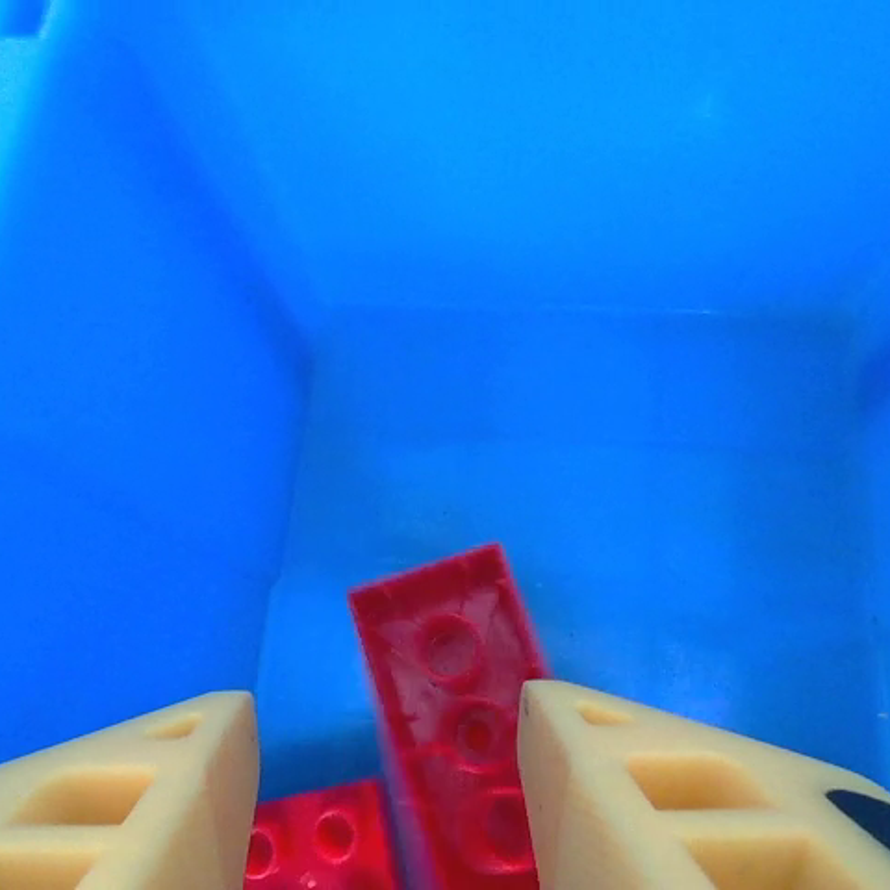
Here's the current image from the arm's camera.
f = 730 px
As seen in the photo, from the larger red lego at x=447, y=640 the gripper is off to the left.
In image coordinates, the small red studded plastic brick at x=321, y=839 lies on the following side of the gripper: left.
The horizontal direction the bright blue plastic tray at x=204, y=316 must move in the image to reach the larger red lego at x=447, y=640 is right.
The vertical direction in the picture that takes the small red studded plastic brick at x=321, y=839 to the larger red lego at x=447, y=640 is up.
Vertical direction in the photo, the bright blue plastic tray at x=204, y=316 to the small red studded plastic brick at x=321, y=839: down.
